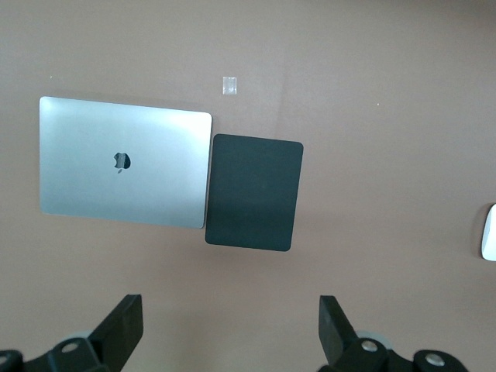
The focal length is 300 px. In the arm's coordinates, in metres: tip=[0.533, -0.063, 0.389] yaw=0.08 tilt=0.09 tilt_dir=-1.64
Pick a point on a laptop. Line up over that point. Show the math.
Laptop: pixel (118, 162)
Where the gripper would land: (247, 185)
Offset right in the image: about -0.230 m
Offset up in the image: about 0.049 m
Image right, in the arm's axes = (cos(yaw), sin(yaw)) = (cos(0.08), sin(0.08)) = (0.997, 0.080)
Image up, in the arm's axes = (-sin(yaw), cos(yaw)) = (-0.080, 0.997)
Move = offset right * image right + offset up * image up = -0.230 * (0.997, 0.080) + 0.049 * (-0.080, 0.997) = (-0.233, 0.030) m
Goal = tip + move = (0.533, -0.063) + (-0.233, 0.030) = (0.300, -0.033) m
Length of the move = sqrt((-0.233)^2 + 0.030^2) = 0.235 m
Lined up to begin with (within 0.02 m)? 0.235 >= 0.02, so no
